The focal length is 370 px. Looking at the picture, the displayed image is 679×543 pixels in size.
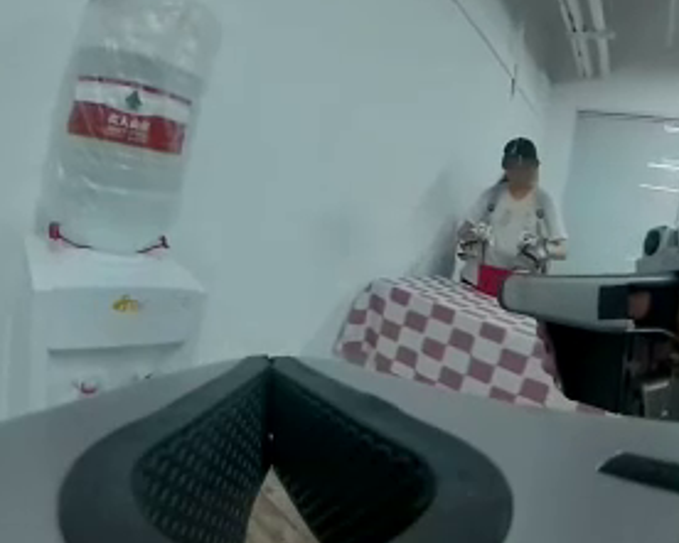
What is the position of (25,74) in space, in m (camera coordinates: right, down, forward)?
(-0.562, -0.334, 0.454)

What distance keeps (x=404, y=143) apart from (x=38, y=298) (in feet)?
4.55

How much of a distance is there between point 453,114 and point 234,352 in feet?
4.96

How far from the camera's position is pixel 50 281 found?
42.9 cm

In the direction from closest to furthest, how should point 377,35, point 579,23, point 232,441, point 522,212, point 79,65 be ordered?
point 232,441, point 79,65, point 377,35, point 522,212, point 579,23

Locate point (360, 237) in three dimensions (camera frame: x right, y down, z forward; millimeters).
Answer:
(80, -127, 1413)

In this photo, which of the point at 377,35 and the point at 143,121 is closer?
the point at 143,121

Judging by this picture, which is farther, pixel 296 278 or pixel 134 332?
pixel 296 278

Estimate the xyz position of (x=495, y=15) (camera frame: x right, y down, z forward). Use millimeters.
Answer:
(1049, -1514, 1936)

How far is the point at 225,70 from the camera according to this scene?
2.529ft

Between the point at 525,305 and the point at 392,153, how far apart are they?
1302 mm

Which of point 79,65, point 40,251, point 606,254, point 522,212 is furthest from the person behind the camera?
point 606,254

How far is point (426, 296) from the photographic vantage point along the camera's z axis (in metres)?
1.35

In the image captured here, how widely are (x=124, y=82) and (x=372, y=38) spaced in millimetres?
999

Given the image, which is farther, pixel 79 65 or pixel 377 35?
pixel 377 35

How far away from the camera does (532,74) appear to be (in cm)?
279.0

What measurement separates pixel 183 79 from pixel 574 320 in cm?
58.5

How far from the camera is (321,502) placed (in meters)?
0.10

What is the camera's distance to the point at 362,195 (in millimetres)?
1346

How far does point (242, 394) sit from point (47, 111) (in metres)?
0.73

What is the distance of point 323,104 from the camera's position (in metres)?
1.06

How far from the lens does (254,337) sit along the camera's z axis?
114.7 centimetres

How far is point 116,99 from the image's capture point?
1.427 feet
